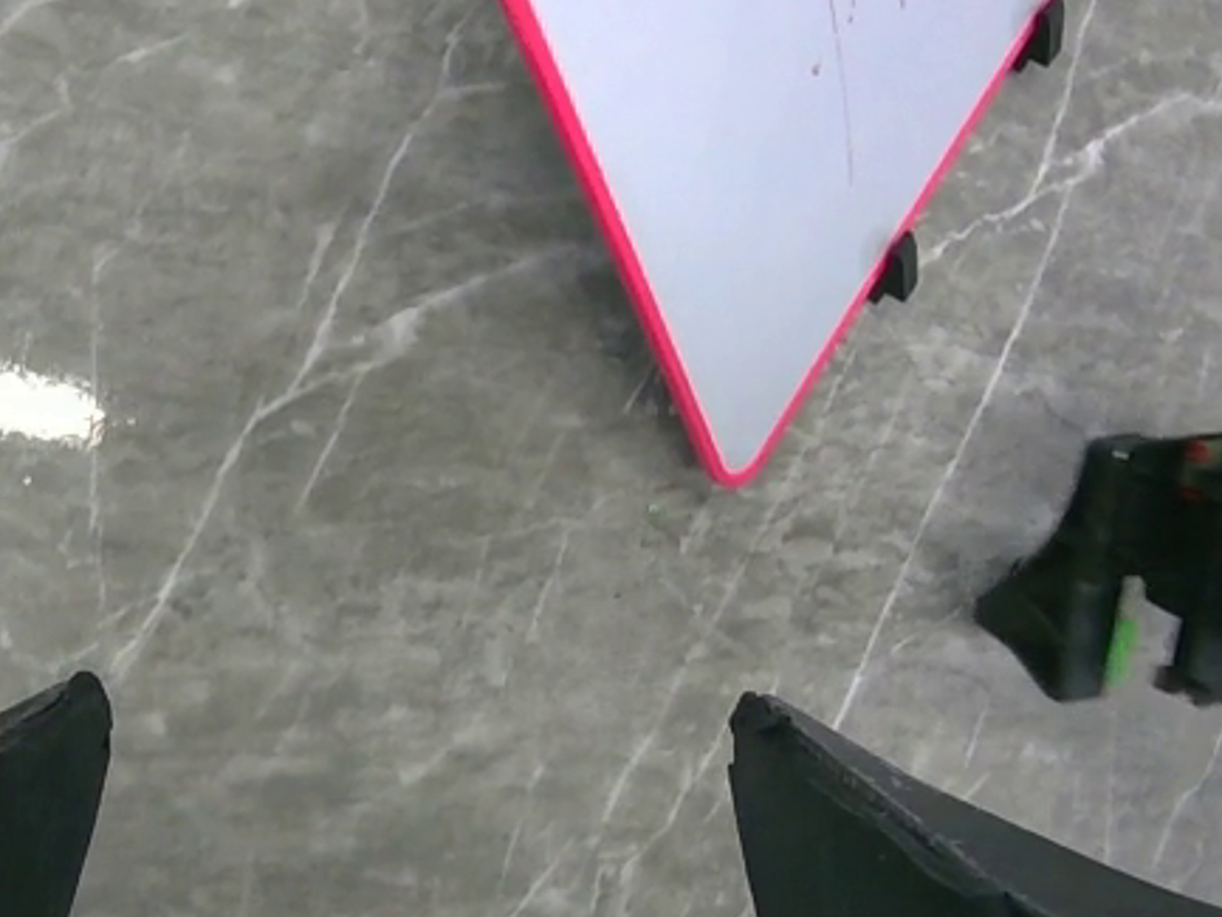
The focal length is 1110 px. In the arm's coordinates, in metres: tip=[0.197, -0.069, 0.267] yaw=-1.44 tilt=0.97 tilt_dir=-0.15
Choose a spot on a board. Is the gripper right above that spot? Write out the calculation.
Board: at (766, 74)
Spot straight below the gripper: (170, 650)
Error right in the picture ≈ 0.169 m
Error up in the picture ≈ 0.188 m
Picture right, in the arm's axes = (cos(yaw), sin(yaw)) = (cos(-1.44), sin(-1.44)) = (0.130, -0.991)
Picture up, in the arm's axes = (-sin(yaw), cos(yaw)) = (0.991, 0.130)
Move = error right × picture right + error up × picture up = 0.169 × (0.130, -0.991) + 0.188 × (0.991, 0.130) = (0.208, -0.143) m
New position = tip + move = (0.197, -0.069) + (0.208, -0.143) = (0.405, -0.212) m
Length of the move = √(0.208² + (-0.143)²) = 0.252 m
Lined up (within 0.02 m)? 0.252 ≥ 0.02, so no
